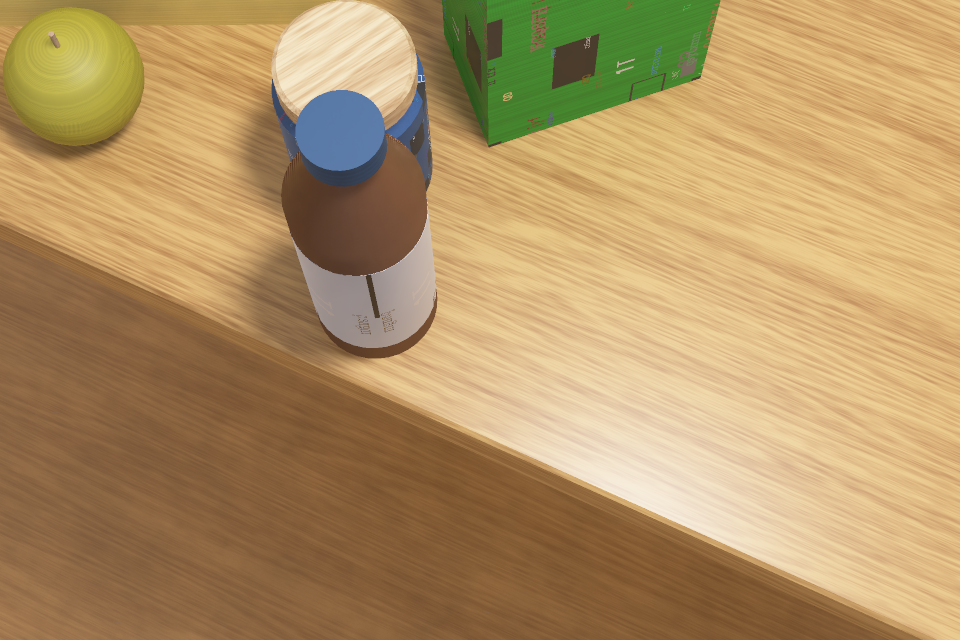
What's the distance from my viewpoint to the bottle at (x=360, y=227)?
Approximately 22 in

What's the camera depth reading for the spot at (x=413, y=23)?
Approximately 29 in

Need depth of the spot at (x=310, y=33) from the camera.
Approximately 24 in

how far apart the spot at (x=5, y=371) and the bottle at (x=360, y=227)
Approximately 42 in

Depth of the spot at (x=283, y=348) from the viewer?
Approximately 27 in

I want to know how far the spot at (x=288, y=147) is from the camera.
Approximately 25 in

